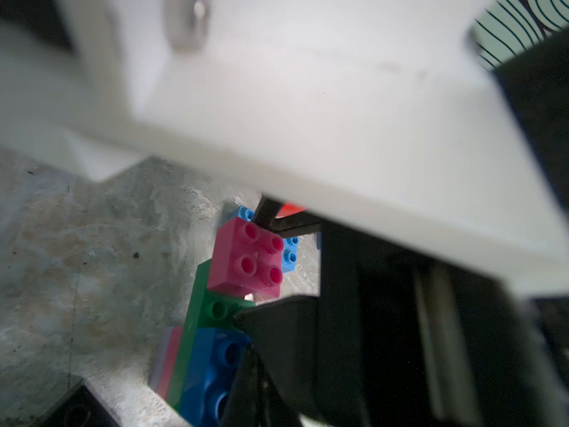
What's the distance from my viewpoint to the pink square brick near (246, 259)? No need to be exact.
10 centimeters
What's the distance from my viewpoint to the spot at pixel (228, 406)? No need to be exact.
6 centimeters
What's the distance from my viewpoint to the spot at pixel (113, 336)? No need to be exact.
13 centimeters
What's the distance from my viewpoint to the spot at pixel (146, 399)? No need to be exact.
13 centimeters
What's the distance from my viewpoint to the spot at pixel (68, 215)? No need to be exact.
13 centimeters
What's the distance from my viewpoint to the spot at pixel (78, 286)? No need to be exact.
12 centimeters
